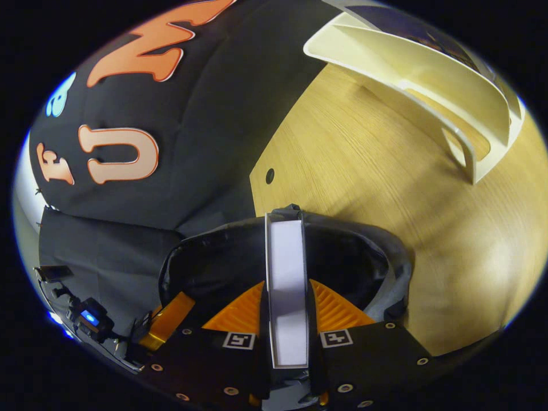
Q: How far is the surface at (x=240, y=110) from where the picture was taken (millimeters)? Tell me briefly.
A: Estimated at 480 millimetres.
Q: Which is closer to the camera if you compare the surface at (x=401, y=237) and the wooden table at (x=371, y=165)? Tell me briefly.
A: The surface at (x=401, y=237) is nearer the lens.
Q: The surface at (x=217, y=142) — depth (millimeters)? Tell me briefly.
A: It's about 567 millimetres away.
